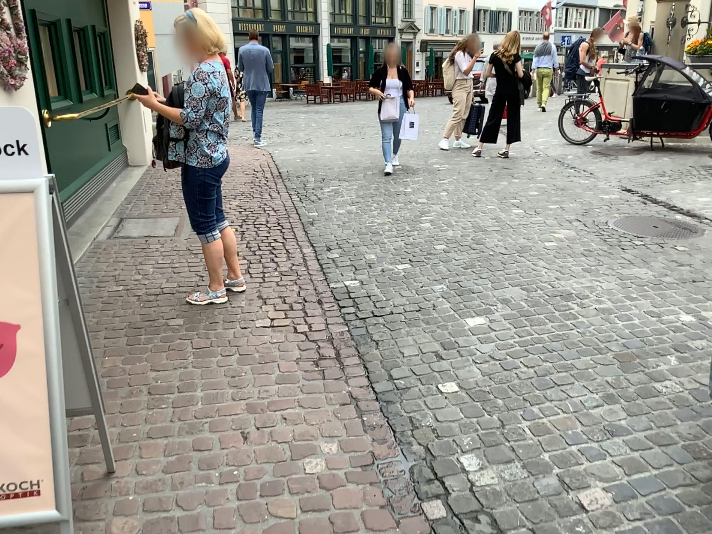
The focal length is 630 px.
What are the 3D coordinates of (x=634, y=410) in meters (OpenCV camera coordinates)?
(1.13, 0.58, 2.59)

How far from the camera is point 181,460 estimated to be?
7.74 ft

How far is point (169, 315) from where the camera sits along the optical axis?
3.70 m

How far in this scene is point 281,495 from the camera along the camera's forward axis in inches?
86.2

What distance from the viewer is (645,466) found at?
88.6 inches

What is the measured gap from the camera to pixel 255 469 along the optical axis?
2.32 meters

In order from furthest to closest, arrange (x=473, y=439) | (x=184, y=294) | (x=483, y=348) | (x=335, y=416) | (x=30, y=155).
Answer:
(x=184, y=294) → (x=483, y=348) → (x=335, y=416) → (x=473, y=439) → (x=30, y=155)

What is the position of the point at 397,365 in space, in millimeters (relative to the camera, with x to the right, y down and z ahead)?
(202, 485, 3107)

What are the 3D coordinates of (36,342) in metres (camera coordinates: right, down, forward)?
(-0.83, 0.20, 1.65)

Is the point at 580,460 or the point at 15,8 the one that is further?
the point at 15,8

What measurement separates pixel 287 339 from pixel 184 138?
1.28 m

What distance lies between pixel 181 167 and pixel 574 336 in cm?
239

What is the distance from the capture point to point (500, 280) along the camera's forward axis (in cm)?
408

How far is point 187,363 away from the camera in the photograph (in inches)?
123

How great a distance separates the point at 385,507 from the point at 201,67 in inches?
97.7

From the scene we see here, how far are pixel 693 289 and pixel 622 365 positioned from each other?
1.20m

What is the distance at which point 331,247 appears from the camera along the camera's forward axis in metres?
4.88

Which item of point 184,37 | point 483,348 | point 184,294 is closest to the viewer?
point 483,348

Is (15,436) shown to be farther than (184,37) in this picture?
No

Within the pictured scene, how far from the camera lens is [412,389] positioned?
289cm

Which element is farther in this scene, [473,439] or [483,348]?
[483,348]

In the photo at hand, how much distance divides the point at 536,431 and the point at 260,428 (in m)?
1.10

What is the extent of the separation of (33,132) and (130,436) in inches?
52.7
